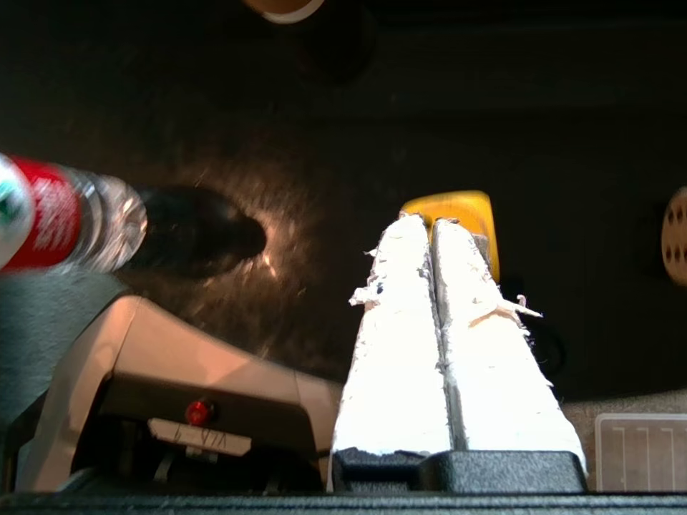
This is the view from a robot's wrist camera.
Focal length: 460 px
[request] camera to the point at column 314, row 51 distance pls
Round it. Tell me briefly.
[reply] About 33 centimetres.
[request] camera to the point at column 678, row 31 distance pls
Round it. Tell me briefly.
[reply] About 27 centimetres.
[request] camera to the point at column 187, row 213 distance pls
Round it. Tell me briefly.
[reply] About 35 centimetres.
